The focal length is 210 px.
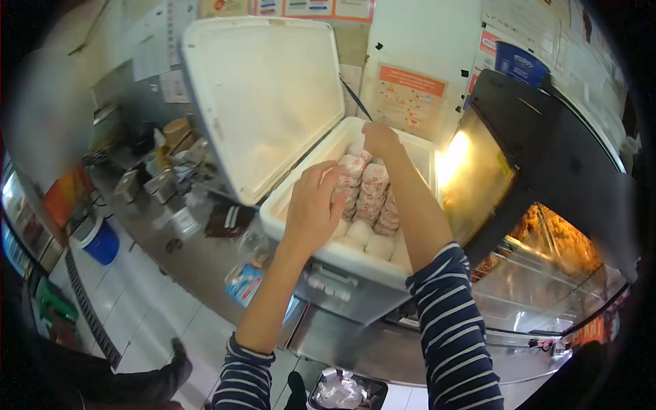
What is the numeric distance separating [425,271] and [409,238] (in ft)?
0.191

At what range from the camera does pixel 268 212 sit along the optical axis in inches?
13.58

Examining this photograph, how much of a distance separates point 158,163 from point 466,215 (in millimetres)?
1186

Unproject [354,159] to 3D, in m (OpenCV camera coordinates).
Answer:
(0.086, -0.128, 0.608)

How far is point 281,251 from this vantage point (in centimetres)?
27.4

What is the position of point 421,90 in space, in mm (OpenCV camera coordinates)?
(296, -345, 531)

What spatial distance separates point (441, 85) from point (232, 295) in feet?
2.905

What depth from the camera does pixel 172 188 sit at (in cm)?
74.9

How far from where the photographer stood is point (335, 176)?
297mm

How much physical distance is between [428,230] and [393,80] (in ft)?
1.642

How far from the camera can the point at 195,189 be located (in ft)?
2.743

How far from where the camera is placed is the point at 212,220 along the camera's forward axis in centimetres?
71.2

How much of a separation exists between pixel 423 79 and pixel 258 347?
749 mm

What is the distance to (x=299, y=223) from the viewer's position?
27.8 centimetres

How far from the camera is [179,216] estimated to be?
0.704 m

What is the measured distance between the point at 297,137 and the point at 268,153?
0.101m

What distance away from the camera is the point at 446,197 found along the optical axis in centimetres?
41.4

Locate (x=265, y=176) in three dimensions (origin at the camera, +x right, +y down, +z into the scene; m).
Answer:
(-0.107, -0.048, 0.370)
